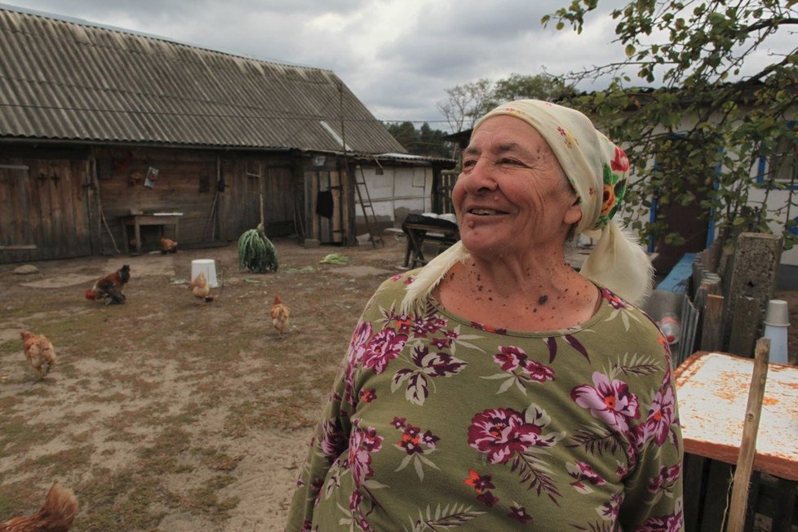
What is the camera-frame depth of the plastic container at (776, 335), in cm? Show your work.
Edge pixels: (777, 299), (775, 363)
True size parallel to the image plane ≈ 37.6 cm
Size in pixels = √((777 − 775)² + (363 − 299)²) = 64 px
Focal length ≈ 510 px
Depth = focal length × true size ÷ size in pixels = 510 × 37.6 ÷ 64 = 299.6 cm
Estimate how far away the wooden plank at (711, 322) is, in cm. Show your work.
Edge pixels: (715, 294), (710, 351)
True size parallel to the image plane ≈ 33.3 cm
Size in pixels = √((715 − 710)² + (351 − 294)²) = 57 px
Depth = focal length × true size ÷ size in pixels = 510 × 33.3 ÷ 57 = 297.9 cm
